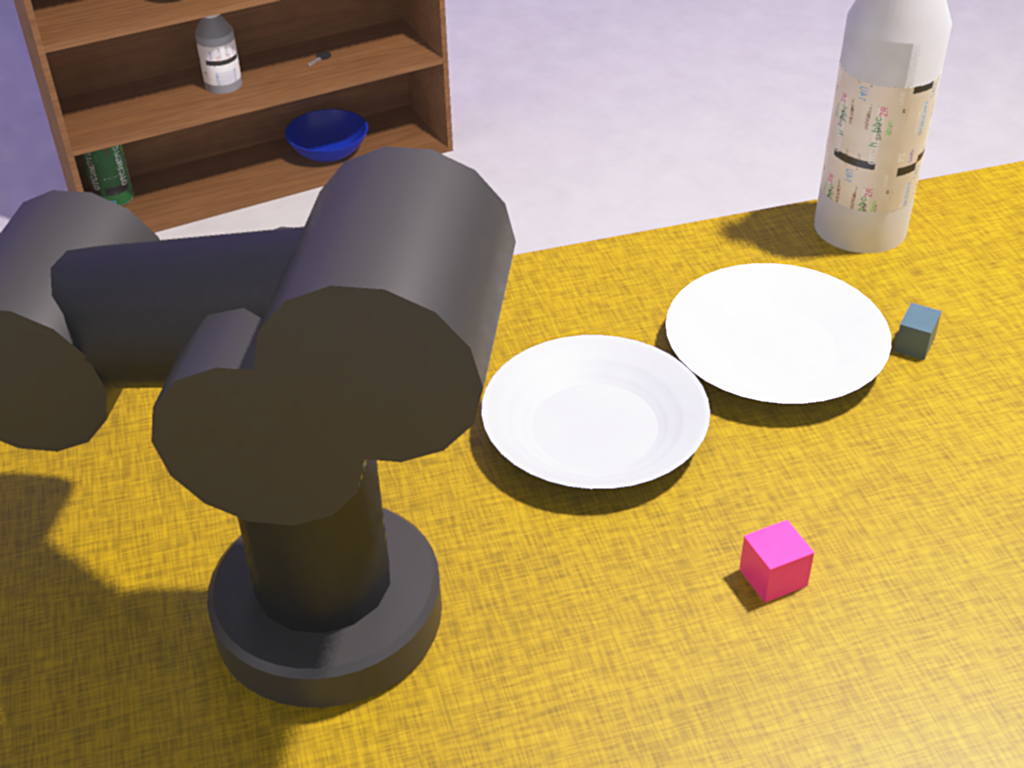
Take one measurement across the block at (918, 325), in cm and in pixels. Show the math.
Actual size ≈ 3.8 cm
Opposite edges: (910, 355), (924, 306)
Apparent size = √((924 − 910)² + (355 − 306)²) = 51 px
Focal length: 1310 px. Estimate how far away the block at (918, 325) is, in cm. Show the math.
Depth = focal length × actual size / apparent size = 1310 × 3.8 / 51 = 97.6 cm
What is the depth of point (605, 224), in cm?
217.4
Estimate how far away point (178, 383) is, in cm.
60.3
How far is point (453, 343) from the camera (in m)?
0.566
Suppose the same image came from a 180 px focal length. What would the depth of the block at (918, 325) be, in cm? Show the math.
Depth = focal length × actual size / apparent size = 180 × 3.8 / 51 = 13.4 cm
